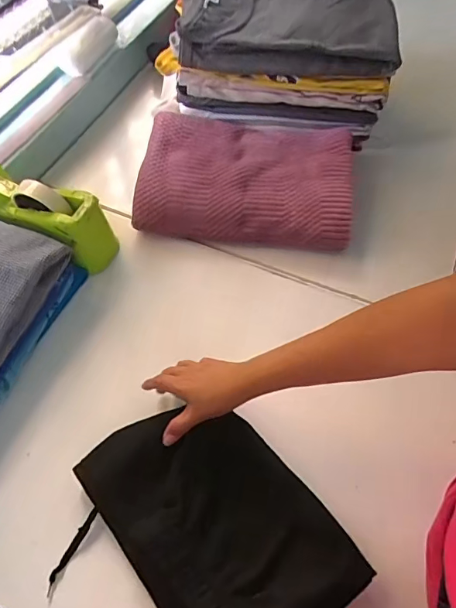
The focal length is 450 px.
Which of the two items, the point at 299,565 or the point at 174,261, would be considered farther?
the point at 174,261

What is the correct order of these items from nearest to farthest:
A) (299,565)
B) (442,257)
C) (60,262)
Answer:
(299,565), (60,262), (442,257)

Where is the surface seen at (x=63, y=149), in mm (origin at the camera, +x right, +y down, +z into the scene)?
(-411, -385, 1129)

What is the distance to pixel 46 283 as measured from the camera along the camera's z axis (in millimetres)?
603

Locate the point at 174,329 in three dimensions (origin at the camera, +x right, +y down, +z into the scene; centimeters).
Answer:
(-8.5, 4.0, 72.0)

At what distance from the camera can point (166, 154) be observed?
71.5 centimetres

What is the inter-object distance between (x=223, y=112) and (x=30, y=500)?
66.8 cm

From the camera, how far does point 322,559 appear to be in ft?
1.49

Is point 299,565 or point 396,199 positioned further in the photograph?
point 396,199

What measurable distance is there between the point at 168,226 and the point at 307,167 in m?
0.24

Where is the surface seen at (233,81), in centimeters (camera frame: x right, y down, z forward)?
(0.8, -35.1, 71.4)

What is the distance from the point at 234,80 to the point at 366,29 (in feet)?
0.68

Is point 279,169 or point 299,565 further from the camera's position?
point 279,169

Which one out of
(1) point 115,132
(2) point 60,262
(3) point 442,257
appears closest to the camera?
(2) point 60,262

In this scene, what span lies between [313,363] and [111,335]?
385mm

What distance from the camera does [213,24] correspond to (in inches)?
26.77

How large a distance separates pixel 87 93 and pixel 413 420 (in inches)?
36.62

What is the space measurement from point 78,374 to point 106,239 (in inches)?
8.41

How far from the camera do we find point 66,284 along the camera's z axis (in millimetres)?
631

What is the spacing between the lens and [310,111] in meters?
0.74

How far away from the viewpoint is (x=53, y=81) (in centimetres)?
86.1

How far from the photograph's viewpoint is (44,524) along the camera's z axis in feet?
2.06

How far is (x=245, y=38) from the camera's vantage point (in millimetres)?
657
